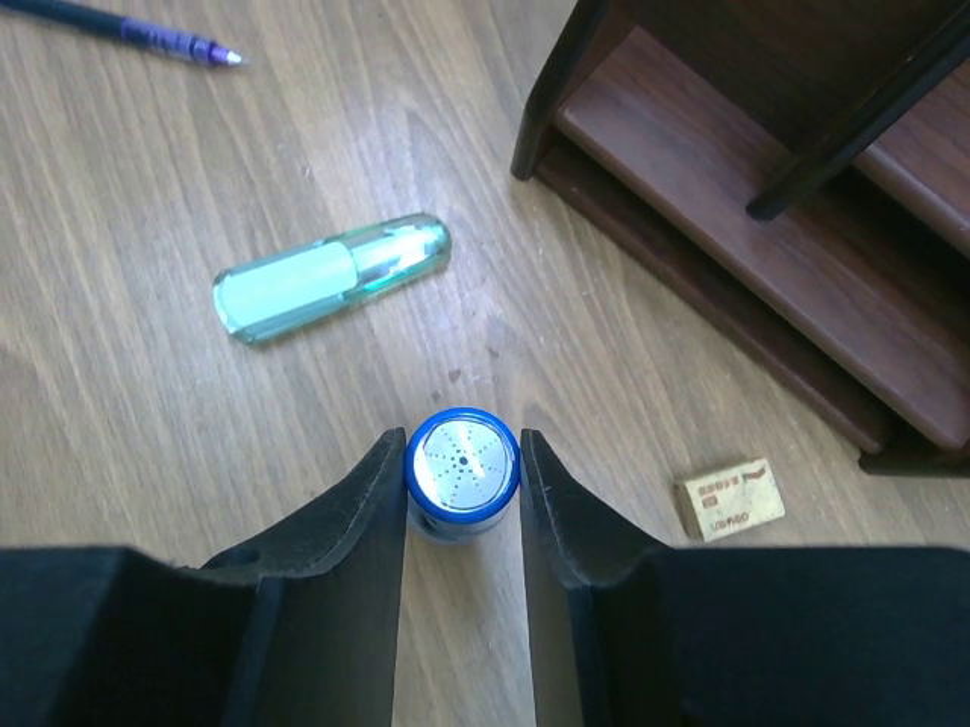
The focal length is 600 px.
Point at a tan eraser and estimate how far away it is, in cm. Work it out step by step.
Location: (729, 500)
Opposite edges: (680, 516), (776, 484)
Size in pixels = √((776 - 680)² + (516 - 484)²) = 101 px
Physical size ≈ 3.5 cm
Depth = focal length × physical size / size in pixels = 600 × 3.5 / 101 = 20.8 cm
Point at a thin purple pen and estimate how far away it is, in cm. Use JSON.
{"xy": [137, 28], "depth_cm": 22.3}
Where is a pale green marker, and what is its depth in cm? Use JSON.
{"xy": [326, 279], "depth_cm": 20.7}
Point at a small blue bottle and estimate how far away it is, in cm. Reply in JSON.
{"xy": [463, 467], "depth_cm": 13.1}
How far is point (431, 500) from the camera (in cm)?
12.8
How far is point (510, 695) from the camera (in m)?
0.200
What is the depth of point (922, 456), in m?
0.202
